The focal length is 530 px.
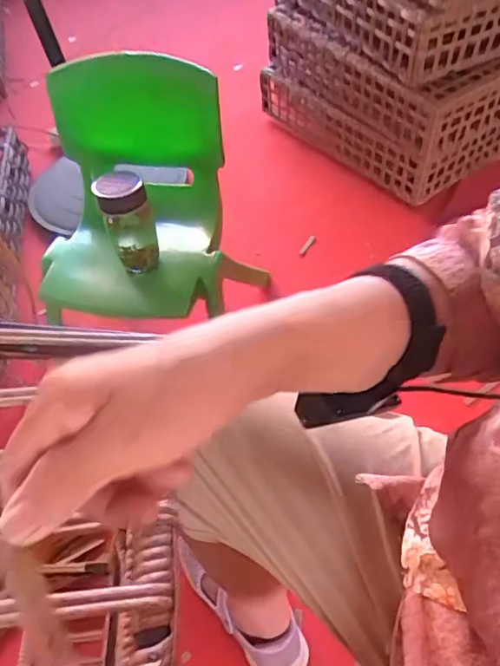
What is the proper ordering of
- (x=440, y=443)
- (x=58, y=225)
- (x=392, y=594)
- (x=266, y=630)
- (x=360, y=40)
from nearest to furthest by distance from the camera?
(x=392, y=594) < (x=440, y=443) < (x=266, y=630) < (x=58, y=225) < (x=360, y=40)

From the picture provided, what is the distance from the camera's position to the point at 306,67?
2.15 m

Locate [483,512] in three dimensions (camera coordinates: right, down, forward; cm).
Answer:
(10.8, 8.3, 24.5)

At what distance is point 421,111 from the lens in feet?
4.79

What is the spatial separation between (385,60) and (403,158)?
28.9cm

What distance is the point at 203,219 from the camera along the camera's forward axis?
1147 millimetres

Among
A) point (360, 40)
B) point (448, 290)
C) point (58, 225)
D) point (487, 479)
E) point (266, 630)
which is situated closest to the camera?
point (487, 479)

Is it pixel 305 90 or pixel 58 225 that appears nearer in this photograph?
pixel 58 225

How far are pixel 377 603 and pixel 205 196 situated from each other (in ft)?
2.81

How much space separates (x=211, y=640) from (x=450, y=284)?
0.70 m

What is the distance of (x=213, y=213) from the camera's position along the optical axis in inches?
44.66

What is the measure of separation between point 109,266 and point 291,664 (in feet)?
2.32

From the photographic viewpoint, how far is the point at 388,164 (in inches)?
62.30

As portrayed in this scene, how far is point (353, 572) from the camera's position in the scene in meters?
0.43

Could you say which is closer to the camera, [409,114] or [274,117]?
[409,114]

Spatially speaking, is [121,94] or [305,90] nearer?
[121,94]

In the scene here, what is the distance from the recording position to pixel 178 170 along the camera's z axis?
40.89 inches

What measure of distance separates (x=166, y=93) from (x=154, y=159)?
14.1 cm

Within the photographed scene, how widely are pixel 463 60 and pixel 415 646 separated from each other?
4.710ft

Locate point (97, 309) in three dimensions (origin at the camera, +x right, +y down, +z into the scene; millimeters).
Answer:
(-253, -40, 882)

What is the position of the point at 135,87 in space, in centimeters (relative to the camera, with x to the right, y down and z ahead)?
(-20.1, -43.3, 93.3)

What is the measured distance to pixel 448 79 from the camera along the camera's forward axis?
4.514ft

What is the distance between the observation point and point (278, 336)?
9.61 inches
